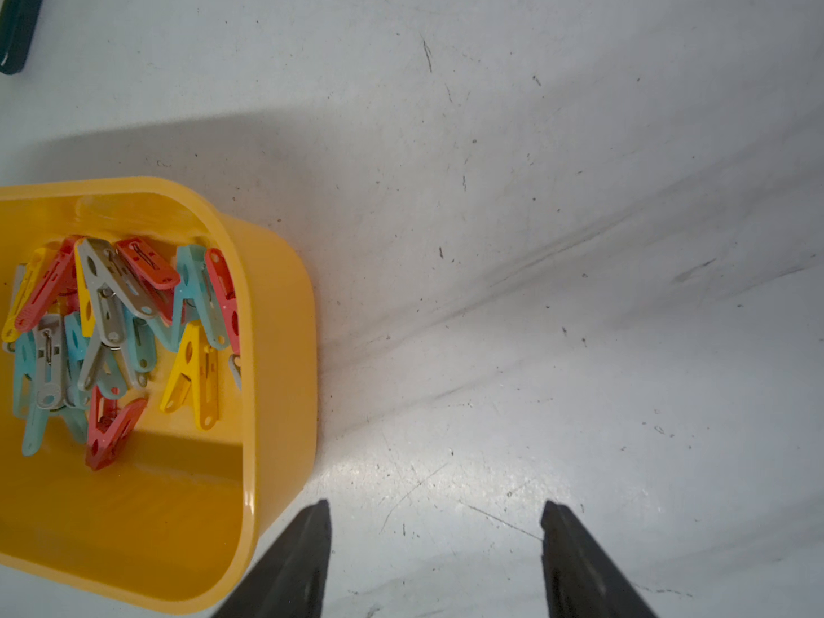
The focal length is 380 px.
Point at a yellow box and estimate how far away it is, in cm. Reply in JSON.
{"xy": [142, 532], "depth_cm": 19.4}
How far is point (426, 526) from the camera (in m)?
0.192
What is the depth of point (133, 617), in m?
0.257
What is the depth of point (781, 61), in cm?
14.2
